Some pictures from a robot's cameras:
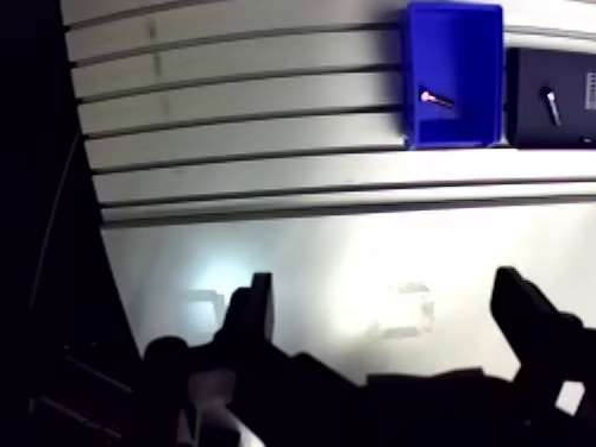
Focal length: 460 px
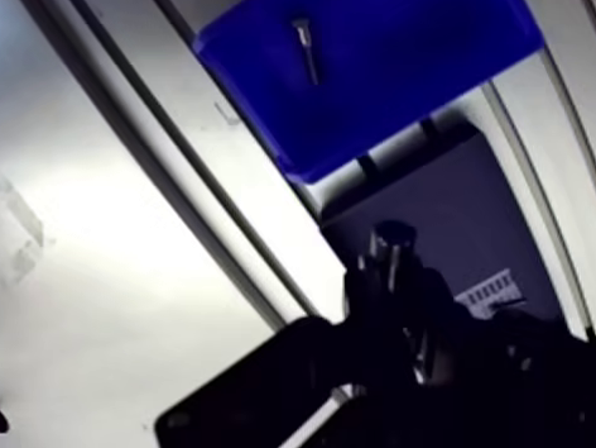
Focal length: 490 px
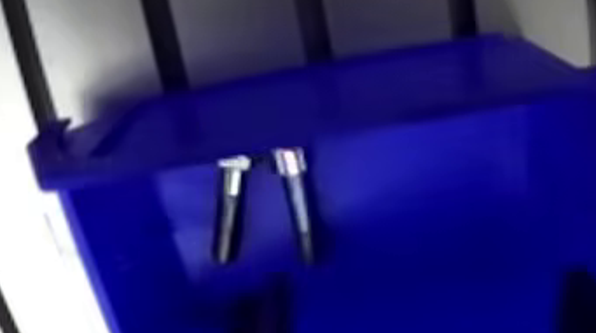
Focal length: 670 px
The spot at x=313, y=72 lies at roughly 21.3 cm from the camera.
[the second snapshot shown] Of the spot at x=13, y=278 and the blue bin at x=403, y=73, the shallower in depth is the blue bin at x=403, y=73.
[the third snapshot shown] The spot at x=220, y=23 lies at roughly 21.8 cm from the camera.
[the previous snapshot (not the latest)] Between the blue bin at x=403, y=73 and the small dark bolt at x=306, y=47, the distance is 6.4 cm.
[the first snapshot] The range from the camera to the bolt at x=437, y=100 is 50.8 cm.
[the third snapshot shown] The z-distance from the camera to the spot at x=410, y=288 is 24.8 cm.
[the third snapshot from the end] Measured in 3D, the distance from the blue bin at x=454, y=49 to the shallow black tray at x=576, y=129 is 20.3 cm.
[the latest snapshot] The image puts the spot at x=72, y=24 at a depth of 21.7 cm.
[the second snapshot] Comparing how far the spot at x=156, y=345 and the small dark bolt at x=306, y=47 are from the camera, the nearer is the small dark bolt at x=306, y=47.
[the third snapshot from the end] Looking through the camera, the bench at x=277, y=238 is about 59.4 cm away.
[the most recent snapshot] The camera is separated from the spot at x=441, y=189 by 23.8 cm.
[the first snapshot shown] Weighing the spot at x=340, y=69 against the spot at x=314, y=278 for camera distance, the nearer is the spot at x=340, y=69.
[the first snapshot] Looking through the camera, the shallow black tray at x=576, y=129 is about 51.4 cm away.
